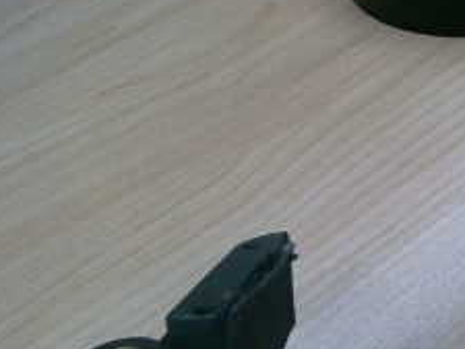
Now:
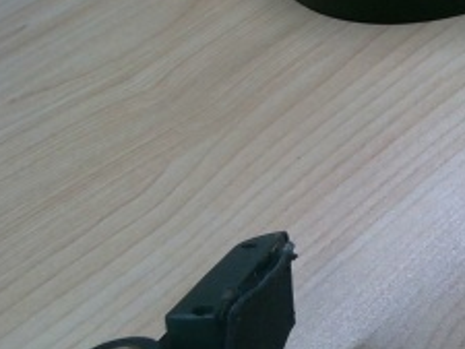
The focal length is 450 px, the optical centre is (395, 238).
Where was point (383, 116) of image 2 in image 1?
[448, 121]
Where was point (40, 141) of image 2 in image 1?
[126, 129]
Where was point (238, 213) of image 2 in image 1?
[309, 203]
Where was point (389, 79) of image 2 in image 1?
[454, 87]
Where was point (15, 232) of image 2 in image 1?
[103, 209]
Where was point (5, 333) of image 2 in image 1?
[93, 299]
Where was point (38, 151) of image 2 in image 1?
[124, 138]
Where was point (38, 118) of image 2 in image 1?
[124, 109]
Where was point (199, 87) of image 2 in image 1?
[273, 87]
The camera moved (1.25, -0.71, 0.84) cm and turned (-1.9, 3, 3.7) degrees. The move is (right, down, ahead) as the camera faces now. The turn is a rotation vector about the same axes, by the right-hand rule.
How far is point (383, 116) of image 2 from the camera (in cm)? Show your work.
In image 1: (448, 121)
Lens distortion: small
Corrected for the turn = (448, 121) rotated by (1.9, -3, -3.7) degrees = (416, 103)
Shift in x = 416 - 383 = 33 px
Pixels from centre = 416 - 395 = 21 px
Depth = (focal length × move right - pixels from centre × move ahead) / shift = (450 × 1.25 - 21 × 0.84) / 33 = (562.5 - 17.64) / 33 = 544.86 / 33 = 16.5 cm
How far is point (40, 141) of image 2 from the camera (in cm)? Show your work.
In image 1: (126, 129)
Lens distortion: small
Corrected for the turn = (126, 129) rotated by (1.9, -3, -3.7) degrees = (83, 128)
Shift in x = 83 - 40 = 43 px
Pixels from centre = 83 - 395 = -312 px
Depth = (focal length × move right - pixels from centre × move ahead) / shift = (450 × 1.25 - (-312) × 0.84) / 43 = (562.5 - (-262.08)) / 43 = 824.58 / 43 = 19.2 cm
